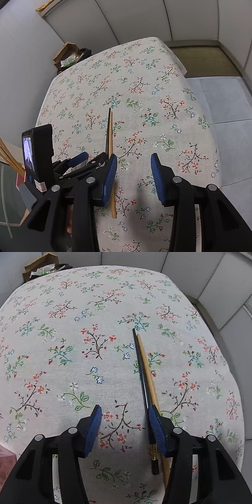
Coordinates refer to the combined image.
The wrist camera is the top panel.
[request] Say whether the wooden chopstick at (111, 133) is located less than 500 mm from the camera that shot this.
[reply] yes
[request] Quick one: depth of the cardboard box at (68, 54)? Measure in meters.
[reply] Depth: 0.688 m.
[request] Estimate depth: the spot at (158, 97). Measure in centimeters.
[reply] Its depth is about 25.8 cm.
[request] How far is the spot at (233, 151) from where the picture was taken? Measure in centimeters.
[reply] Close to 37.1 cm.
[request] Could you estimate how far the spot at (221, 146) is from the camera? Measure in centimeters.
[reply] Roughly 40.8 cm.
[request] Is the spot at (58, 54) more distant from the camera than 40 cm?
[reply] yes
